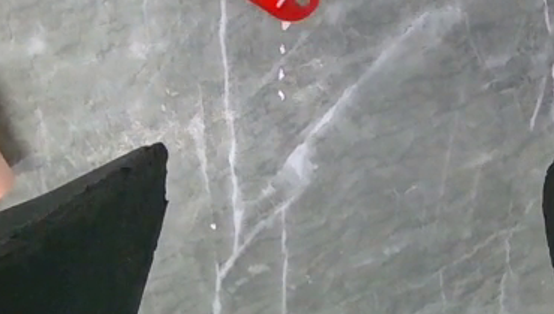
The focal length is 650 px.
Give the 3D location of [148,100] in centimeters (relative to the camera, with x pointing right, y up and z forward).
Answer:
(-4.9, 2.3, 26.3)

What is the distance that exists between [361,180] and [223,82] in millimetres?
72

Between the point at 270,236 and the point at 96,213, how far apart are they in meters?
0.176

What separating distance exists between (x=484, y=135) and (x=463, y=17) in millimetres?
54

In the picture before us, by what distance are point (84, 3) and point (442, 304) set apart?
20.6 centimetres

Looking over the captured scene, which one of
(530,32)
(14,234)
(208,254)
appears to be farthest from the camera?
(208,254)

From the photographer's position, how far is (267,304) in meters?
0.309

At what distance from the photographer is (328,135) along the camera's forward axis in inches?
10.57

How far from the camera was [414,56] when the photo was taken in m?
0.251

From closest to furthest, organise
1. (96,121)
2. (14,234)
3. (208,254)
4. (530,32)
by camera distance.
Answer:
(14,234), (530,32), (96,121), (208,254)

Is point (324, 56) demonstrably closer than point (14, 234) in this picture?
No

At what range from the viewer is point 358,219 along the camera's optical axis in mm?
288

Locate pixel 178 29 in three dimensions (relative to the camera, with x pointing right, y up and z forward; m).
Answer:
(-0.036, 0.049, 0.249)

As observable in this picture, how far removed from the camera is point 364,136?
0.269 meters

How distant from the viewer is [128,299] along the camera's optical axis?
13.7cm

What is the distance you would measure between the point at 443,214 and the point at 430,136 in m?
0.040

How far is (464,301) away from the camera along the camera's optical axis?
12.16 inches

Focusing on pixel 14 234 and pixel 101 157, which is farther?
pixel 101 157

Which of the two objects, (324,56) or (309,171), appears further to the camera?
(309,171)

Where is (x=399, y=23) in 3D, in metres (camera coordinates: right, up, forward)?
(0.048, 0.052, 0.245)

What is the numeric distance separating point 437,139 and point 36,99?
16.0cm

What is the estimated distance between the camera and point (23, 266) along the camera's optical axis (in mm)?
99

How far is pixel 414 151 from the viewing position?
10.68 inches
